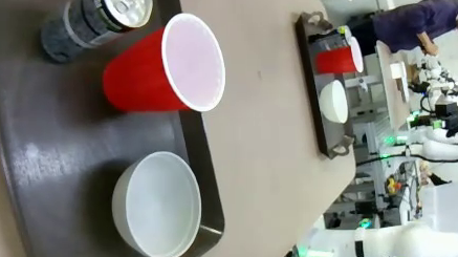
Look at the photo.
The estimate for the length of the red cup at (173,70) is 12.0 cm.
